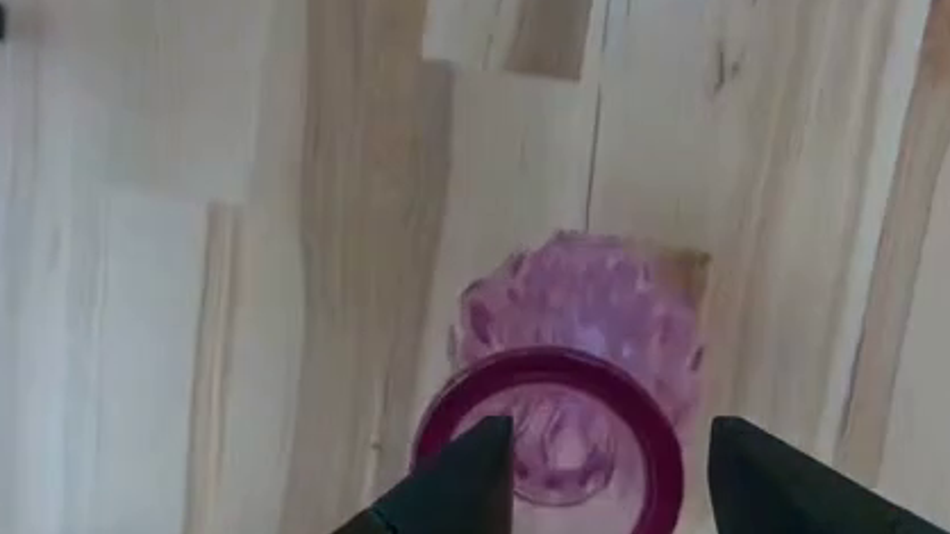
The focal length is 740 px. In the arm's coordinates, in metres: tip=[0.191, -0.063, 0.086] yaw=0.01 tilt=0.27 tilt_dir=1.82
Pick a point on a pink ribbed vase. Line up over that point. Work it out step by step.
Pink ribbed vase: pixel (573, 305)
Where the gripper would land: (615, 360)
Offset right in the image: about -0.012 m
Offset up in the image: about 0.016 m
Image right, in the arm's axes = (cos(yaw), sin(yaw)) = (cos(0.01), sin(0.01)) = (1.000, 0.010)
Image up, in the arm's axes = (-sin(yaw), cos(yaw)) = (-0.010, 1.000)
Move = offset right * image right + offset up * image up = -0.012 * (1.000, 0.010) + 0.016 * (-0.010, 1.000) = (-0.012, 0.016) m
Goal = tip + move = (0.191, -0.063) + (-0.012, 0.016) = (0.179, -0.047) m
Distance to move = sqrt((-0.012)^2 + 0.016^2) = 0.02000 m
Lined up to begin with (within 0.02 m)? 0.02000 >= 0.02, so no
